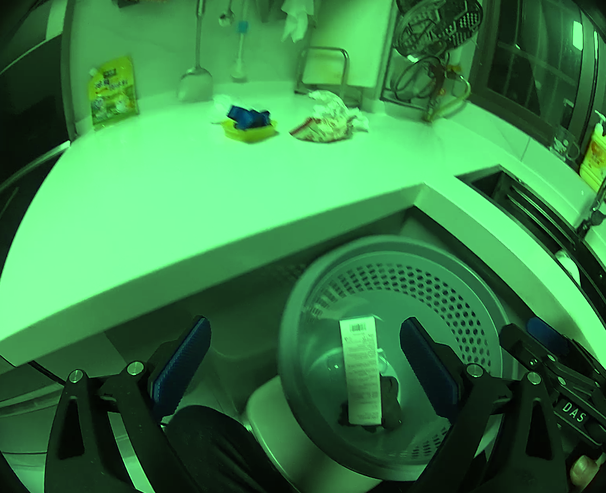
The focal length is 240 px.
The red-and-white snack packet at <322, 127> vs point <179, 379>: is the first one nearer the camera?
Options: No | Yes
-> No
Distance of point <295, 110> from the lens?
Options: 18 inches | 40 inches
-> 18 inches
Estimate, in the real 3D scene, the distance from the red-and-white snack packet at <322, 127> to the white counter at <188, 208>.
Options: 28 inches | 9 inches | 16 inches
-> 9 inches
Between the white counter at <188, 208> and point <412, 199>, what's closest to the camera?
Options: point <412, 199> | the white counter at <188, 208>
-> the white counter at <188, 208>
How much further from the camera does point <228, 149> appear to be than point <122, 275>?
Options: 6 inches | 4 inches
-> 6 inches
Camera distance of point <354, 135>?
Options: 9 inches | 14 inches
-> 14 inches
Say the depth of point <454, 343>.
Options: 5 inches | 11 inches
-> 11 inches
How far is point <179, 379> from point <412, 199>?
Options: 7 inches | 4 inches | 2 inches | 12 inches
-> 12 inches
